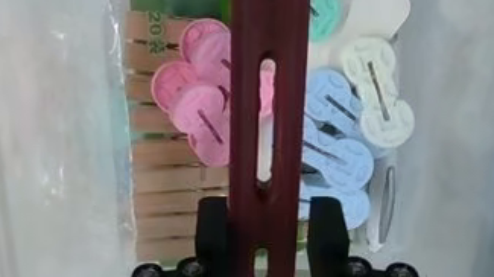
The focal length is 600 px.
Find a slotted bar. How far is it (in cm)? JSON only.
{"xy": [269, 14], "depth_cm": 15.3}
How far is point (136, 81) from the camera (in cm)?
30.0
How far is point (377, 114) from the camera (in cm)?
29.4
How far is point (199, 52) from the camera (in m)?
0.282
